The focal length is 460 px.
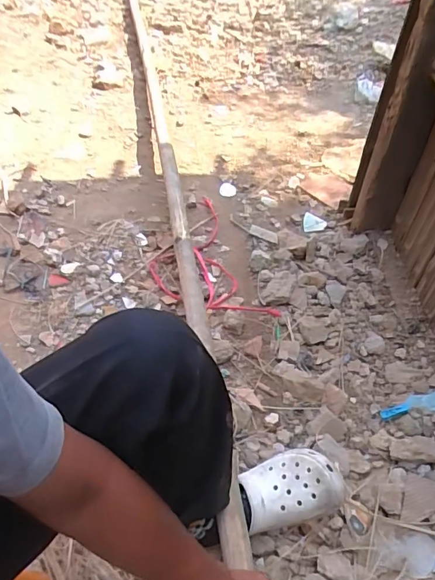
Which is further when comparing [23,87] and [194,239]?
[23,87]

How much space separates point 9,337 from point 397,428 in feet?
3.171

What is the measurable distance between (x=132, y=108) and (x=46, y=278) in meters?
0.619

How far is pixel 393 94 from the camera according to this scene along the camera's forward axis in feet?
3.157

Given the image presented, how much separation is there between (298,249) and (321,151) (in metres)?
0.450

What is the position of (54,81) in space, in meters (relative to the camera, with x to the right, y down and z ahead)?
(-0.532, -0.678, 1.566)

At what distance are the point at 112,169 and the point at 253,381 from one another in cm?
74.7

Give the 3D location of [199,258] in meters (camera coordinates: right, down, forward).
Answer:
(-0.043, -0.074, 1.119)

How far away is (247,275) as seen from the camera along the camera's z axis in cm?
110.0

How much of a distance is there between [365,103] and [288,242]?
2.527 feet

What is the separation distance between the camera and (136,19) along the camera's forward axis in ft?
5.833

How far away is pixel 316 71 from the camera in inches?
66.64

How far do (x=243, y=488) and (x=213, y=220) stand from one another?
72.9 cm

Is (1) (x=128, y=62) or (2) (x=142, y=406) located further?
(1) (x=128, y=62)

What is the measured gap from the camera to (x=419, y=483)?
0.744 m

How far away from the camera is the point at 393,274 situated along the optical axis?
3.539 feet

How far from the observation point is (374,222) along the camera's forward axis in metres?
1.174

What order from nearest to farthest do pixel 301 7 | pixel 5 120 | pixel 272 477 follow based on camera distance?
pixel 272 477 → pixel 5 120 → pixel 301 7

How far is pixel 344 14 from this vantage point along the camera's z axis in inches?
80.81

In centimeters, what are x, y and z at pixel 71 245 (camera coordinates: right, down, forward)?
(-37.1, -11.1, 118.1)

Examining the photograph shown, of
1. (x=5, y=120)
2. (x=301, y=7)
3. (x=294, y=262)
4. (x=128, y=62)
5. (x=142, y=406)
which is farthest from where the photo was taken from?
(x=301, y=7)

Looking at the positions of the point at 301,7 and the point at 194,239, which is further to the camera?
the point at 301,7

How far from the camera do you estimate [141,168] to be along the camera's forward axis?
1328mm
